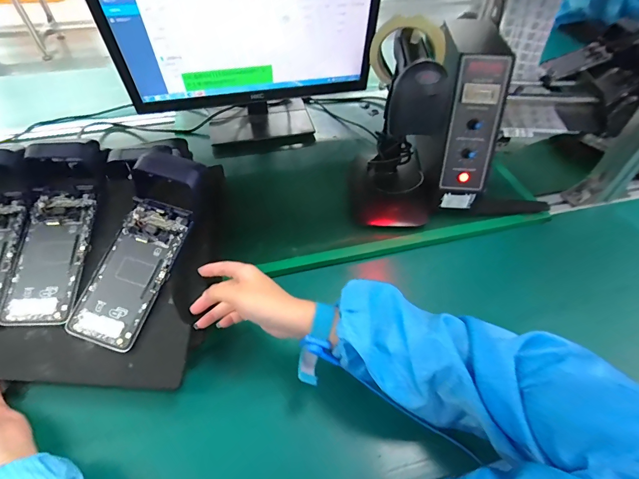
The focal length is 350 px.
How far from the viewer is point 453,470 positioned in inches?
14.32

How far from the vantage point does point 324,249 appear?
0.534 metres

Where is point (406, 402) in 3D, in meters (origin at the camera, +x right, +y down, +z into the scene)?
(0.081, 0.152, 0.326)

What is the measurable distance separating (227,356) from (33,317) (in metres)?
0.215

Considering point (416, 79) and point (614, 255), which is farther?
point (614, 255)

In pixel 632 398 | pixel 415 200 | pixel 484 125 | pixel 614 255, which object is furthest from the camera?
pixel 614 255

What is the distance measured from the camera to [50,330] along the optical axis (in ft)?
1.253

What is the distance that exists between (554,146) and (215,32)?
0.669 metres

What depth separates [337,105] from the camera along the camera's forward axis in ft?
2.853

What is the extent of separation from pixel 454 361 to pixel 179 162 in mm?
361

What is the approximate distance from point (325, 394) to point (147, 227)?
11.05 inches

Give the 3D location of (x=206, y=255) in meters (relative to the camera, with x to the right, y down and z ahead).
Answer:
(-0.144, 0.020, 0.445)

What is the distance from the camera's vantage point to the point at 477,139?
1.649ft

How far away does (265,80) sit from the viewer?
0.654 m

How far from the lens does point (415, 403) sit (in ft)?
1.065

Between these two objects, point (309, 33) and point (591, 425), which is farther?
point (309, 33)

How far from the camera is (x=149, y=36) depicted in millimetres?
551

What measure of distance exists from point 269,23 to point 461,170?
0.392 meters

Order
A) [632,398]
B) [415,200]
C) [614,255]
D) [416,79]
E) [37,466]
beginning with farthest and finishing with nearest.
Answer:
[614,255] > [415,200] > [416,79] > [37,466] > [632,398]

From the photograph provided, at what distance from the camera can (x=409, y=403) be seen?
325mm

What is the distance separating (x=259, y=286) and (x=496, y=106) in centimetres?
40.1

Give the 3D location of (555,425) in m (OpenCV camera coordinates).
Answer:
(0.173, 0.136, 0.256)
